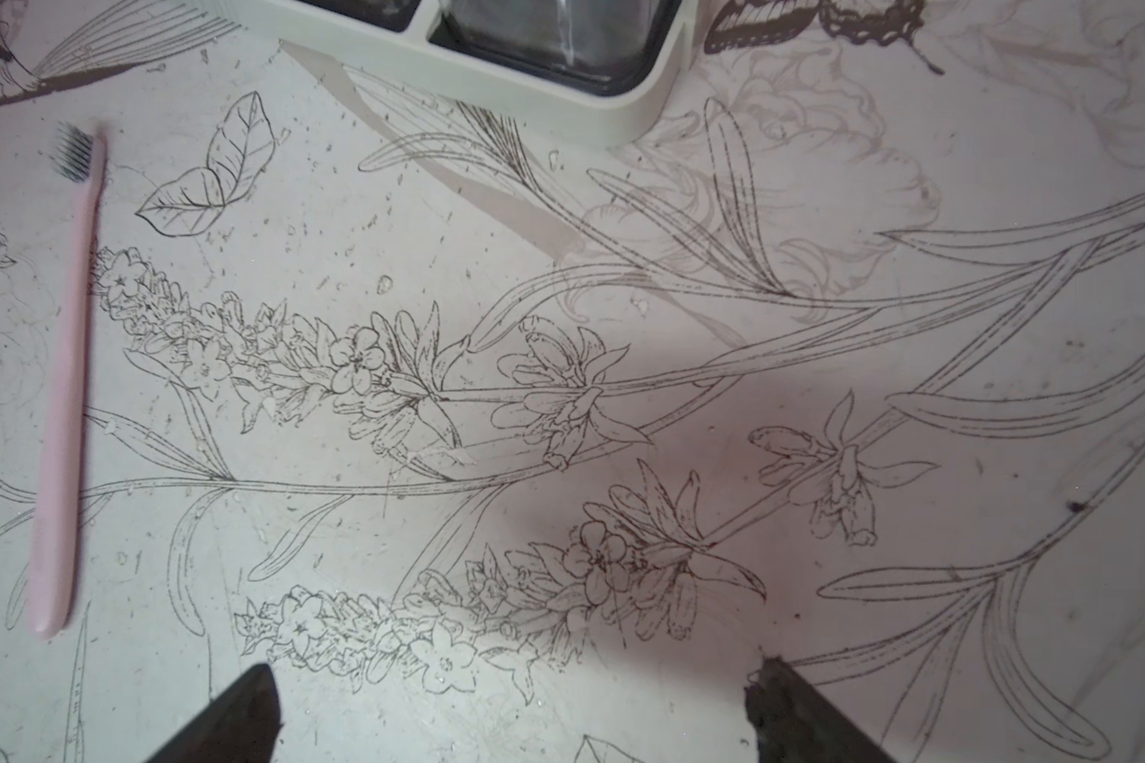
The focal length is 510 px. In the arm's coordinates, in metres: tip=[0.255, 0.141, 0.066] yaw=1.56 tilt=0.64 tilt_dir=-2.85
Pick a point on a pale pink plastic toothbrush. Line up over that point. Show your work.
Pale pink plastic toothbrush: at (80, 155)
Spot straight below the gripper: (559, 616)
Offset right in the image ≈ -0.186 m
Offset up in the image ≈ 0.154 m
Image right, in the arm's axes = (cos(yaw), sin(yaw)) = (cos(1.56), sin(1.56)) = (0.011, 1.000)
Image up, in the arm's axes = (-sin(yaw), cos(yaw)) = (-1.000, 0.011)
Move = offset right × image right + offset up × image up = -0.186 × (0.011, 1.000) + 0.154 × (-1.000, 0.011) = (-0.156, -0.184) m
Target = tip + move = (0.255, 0.141) + (-0.156, -0.184) = (0.099, -0.043) m
Distance to move = √((-0.156)² + (-0.184)²) = 0.241 m
Lined up before the move (within 0.02 m)? 0.241 ≥ 0.02, so no
